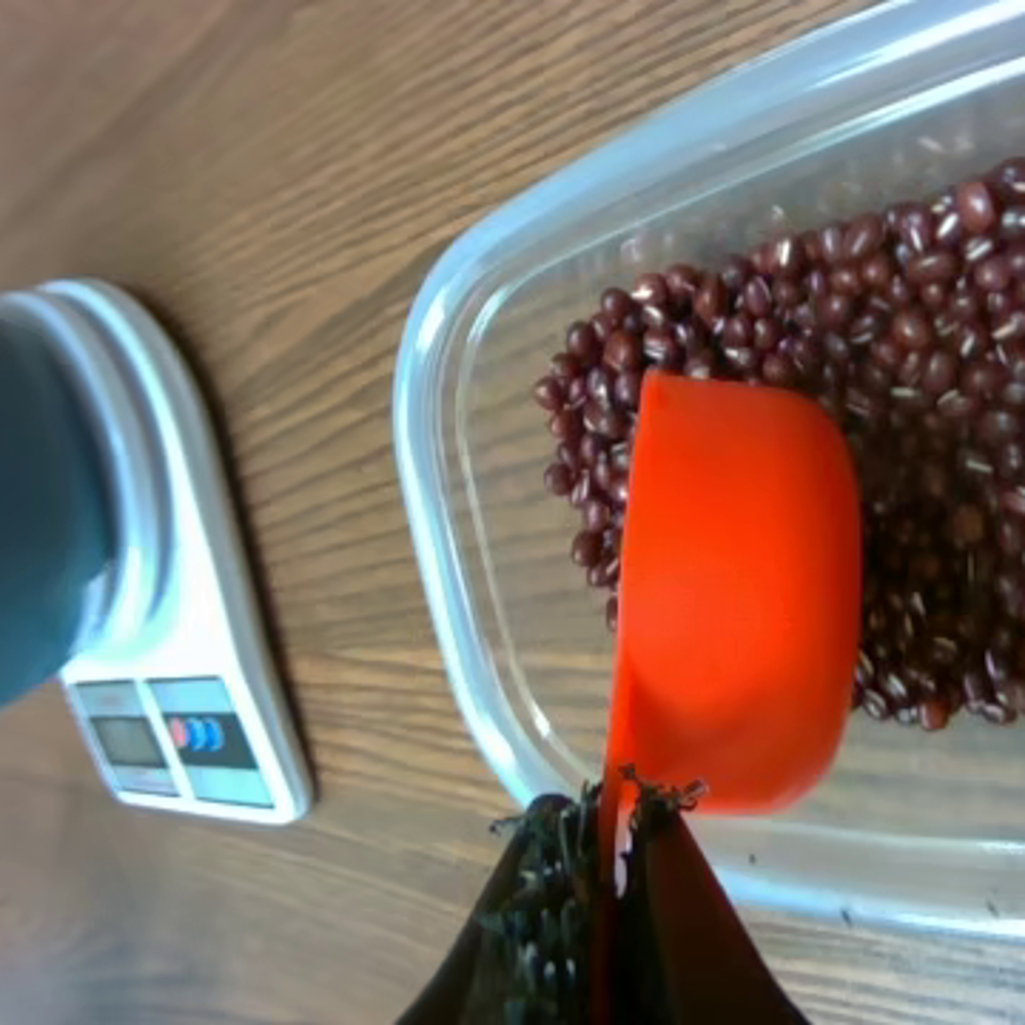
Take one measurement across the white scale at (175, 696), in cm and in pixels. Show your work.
Real size ≈ 21.5 cm
Edge pixels: (61, 282), (209, 815)
Size in the image = √((209 − 61)² + (815 − 282)²) = 553 px
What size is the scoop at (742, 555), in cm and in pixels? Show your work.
Real size ≈ 5.8 cm
Edge pixels: (724, 812), (755, 389)
Size in the image = √((755 − 724)² + (812 − 389)²) = 424 px
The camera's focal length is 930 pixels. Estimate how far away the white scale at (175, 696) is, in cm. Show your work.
Depth = focal length × real size ÷ size in the image = 930 × 21.5 ÷ 553 = 36.2 cm
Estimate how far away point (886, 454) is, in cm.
16.2
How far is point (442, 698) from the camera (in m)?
0.294
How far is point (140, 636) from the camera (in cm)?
34.7
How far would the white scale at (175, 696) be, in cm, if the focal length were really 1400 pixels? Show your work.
Depth = focal length × real size ÷ size in the image = 1400 × 21.5 ÷ 553 = 54.4 cm
